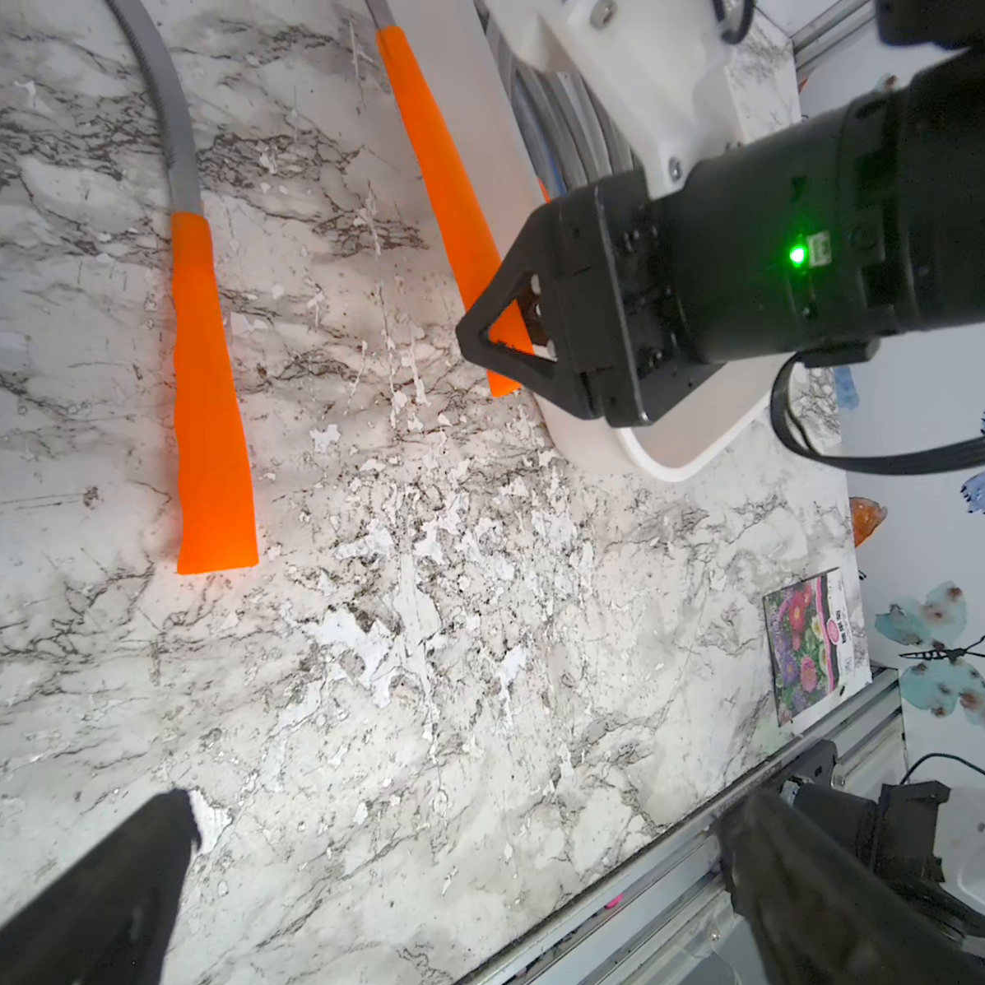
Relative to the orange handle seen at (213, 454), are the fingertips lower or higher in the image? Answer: lower
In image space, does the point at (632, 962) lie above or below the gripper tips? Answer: below
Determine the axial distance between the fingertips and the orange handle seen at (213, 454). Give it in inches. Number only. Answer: 5.9
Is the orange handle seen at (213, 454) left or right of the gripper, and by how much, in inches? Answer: left 3.9
